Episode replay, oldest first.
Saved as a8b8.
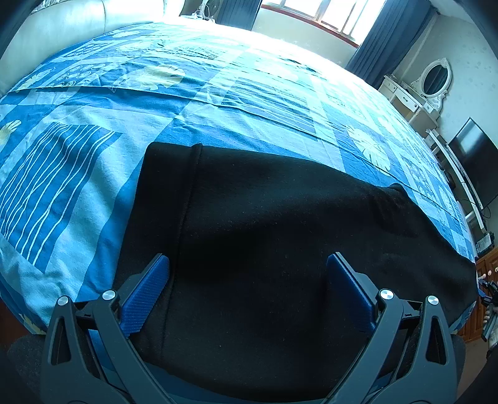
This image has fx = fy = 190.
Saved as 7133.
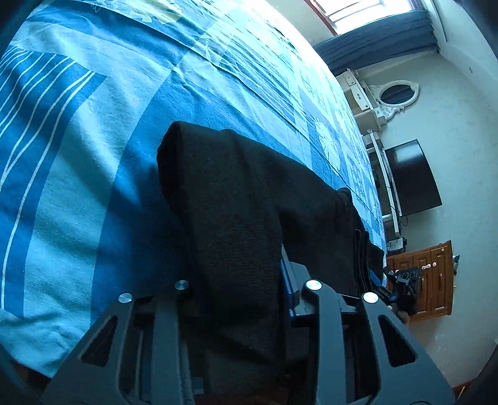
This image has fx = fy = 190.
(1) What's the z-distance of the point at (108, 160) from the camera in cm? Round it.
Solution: About 8 cm from the camera.
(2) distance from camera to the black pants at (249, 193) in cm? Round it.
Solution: Close to 9 cm.
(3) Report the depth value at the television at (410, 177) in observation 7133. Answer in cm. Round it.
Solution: 151 cm.
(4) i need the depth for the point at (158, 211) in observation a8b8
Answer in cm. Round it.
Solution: Roughly 12 cm.
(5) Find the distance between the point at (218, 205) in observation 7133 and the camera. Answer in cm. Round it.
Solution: Approximately 8 cm.
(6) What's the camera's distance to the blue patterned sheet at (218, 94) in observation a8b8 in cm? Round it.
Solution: It's roughly 26 cm from the lens.
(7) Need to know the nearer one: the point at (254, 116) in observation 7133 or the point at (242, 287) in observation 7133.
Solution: I'd say the point at (242, 287) in observation 7133.
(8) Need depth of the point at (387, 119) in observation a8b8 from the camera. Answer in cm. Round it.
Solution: Estimated at 58 cm.
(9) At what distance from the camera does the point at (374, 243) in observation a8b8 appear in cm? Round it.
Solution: Its depth is about 15 cm.
